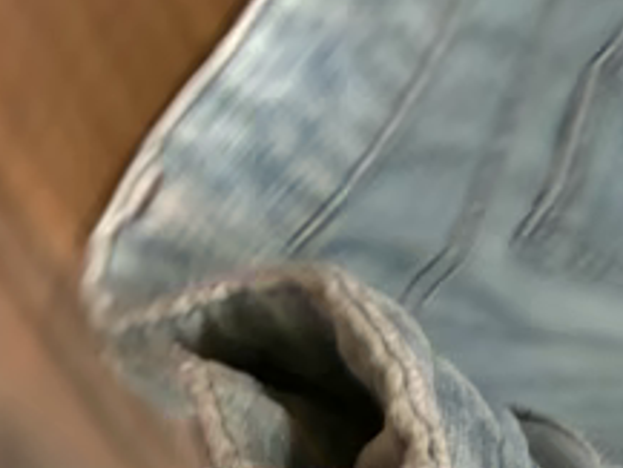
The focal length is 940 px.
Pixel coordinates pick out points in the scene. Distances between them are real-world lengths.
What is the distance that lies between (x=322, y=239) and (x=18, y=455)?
86mm

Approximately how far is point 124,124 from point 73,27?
23 mm

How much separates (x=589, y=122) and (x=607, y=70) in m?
0.015

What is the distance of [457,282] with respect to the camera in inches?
10.24

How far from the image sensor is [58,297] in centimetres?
20.1

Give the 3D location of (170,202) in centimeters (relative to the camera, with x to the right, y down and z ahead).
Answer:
(-3.0, -0.7, 20.4)

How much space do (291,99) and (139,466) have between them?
0.099 meters

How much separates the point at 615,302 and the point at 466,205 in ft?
0.285

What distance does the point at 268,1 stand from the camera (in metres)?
0.195

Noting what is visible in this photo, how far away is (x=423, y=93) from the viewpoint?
22.5 cm

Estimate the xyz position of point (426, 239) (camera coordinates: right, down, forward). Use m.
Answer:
(0.030, 0.002, 0.246)

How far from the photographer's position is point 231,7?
0.629 feet

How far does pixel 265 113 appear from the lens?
0.205m

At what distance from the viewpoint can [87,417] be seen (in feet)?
0.716

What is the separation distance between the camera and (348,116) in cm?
21.6

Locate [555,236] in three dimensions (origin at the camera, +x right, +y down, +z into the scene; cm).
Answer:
(7.2, 0.1, 27.4)

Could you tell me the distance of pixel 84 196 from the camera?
0.636 feet
